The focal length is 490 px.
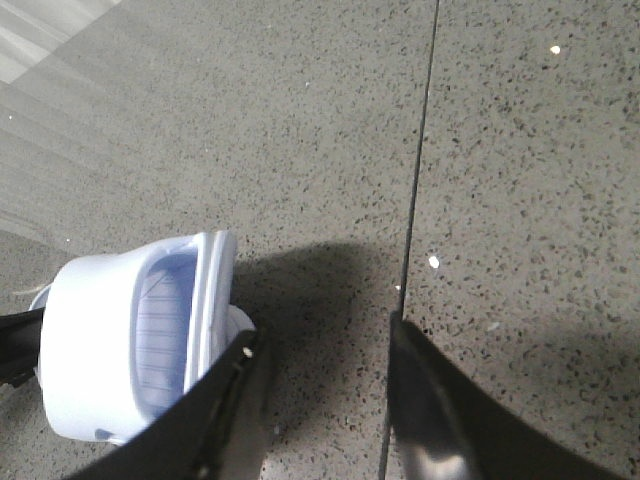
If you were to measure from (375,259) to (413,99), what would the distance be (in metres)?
0.093

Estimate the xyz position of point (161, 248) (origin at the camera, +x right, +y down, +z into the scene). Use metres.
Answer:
(-0.064, 0.008, 0.204)

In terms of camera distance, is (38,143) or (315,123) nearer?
(315,123)

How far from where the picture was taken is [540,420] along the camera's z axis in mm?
176

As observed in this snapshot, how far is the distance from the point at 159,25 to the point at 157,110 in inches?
5.65

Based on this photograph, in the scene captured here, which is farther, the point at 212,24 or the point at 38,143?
the point at 38,143

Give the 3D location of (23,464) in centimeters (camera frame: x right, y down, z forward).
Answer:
(-23.2, 18.7, 39.2)

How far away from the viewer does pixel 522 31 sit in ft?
0.800

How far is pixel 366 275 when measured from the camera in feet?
0.811

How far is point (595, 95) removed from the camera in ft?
0.684

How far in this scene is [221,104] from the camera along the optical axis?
408 mm

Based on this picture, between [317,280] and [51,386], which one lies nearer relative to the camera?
[51,386]

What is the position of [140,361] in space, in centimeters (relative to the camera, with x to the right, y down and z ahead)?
(-7.1, 5.4, 19.9)

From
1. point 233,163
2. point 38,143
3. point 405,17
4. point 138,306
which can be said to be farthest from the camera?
point 38,143

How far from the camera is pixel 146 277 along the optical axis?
0.671 ft

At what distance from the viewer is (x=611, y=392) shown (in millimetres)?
166

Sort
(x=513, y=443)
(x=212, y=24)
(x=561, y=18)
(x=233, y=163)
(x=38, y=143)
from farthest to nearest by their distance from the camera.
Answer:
(x=38, y=143)
(x=212, y=24)
(x=233, y=163)
(x=561, y=18)
(x=513, y=443)

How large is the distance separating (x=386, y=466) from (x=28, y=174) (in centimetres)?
63.7

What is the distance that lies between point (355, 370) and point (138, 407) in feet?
0.313

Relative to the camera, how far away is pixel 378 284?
241 mm

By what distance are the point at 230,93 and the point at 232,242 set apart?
23.5cm

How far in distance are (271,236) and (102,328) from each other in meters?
0.123

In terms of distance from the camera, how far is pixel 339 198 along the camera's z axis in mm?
280
